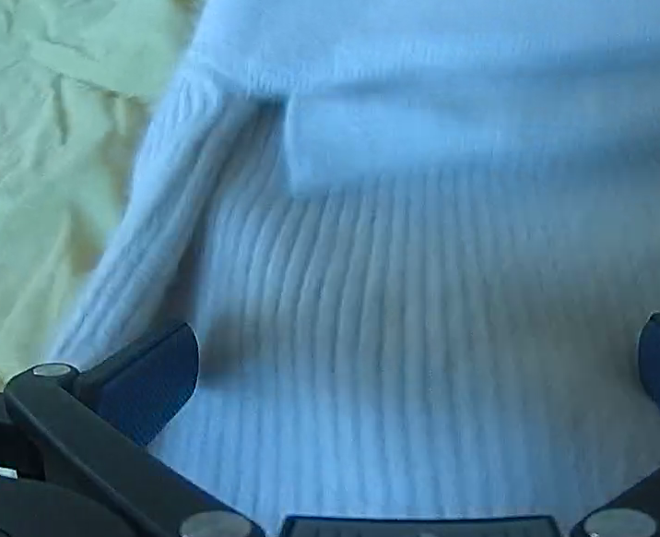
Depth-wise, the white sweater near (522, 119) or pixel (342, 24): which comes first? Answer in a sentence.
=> The white sweater near (522, 119) is nearer.
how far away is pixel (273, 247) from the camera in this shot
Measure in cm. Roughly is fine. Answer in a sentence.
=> It's 18cm away.
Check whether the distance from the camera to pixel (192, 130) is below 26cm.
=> Yes.
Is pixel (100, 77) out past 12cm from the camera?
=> Yes.
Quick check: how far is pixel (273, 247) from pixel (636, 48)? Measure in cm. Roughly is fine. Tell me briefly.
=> Just about 13cm.
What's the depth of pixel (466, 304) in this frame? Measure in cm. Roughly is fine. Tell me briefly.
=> Close to 15cm.
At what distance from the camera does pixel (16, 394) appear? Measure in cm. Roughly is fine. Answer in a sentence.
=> Pixel (16, 394) sits about 9cm away.
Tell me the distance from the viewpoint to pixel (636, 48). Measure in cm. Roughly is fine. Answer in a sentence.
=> Pixel (636, 48) sits about 19cm away.
